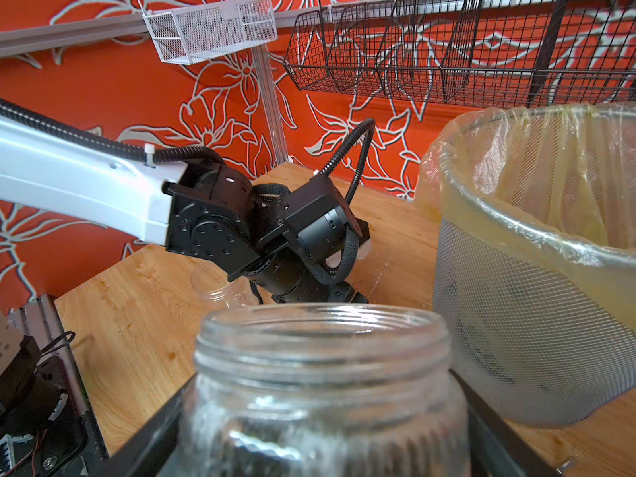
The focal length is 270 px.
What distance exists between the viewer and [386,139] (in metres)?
0.683

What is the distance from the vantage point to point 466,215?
0.221m

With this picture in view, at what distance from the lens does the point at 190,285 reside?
58.6cm

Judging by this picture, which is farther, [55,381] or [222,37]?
[222,37]

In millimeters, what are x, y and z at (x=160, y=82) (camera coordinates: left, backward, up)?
(386, -657, 358)

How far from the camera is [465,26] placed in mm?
445

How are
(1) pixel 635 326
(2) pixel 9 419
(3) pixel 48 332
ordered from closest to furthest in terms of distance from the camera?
(1) pixel 635 326 < (2) pixel 9 419 < (3) pixel 48 332

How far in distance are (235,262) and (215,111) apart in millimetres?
682

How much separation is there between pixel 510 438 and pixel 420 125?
2.116ft

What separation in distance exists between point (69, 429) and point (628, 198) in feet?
2.526

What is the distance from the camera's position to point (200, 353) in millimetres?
65

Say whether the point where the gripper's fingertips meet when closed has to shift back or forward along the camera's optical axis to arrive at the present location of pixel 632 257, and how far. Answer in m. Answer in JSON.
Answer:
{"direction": "forward", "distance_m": 0.049}

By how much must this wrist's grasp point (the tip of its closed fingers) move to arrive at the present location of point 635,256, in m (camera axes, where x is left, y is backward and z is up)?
(-0.175, -0.048, 0.039)

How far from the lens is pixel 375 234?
62.2cm

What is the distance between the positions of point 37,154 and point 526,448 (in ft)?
0.997

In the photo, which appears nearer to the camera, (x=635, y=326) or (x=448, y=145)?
(x=635, y=326)

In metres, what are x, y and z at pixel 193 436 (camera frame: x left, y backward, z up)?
(0.029, -0.063, -0.043)

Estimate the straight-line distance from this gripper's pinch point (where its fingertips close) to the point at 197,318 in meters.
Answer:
0.489

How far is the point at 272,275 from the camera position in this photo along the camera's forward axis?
277 mm

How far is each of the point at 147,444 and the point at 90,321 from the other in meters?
0.647

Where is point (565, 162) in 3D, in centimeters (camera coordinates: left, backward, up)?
(-30.5, -31.7, 8.7)

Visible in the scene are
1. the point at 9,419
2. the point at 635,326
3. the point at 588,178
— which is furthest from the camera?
the point at 9,419

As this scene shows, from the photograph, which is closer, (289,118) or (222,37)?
(222,37)

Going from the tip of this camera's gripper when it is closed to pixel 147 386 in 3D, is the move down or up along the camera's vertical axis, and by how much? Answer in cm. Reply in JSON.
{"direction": "down", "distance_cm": 16.9}

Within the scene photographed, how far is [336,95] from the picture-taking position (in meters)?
0.717

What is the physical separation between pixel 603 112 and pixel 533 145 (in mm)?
65

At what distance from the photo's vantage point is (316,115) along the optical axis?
2.643 feet
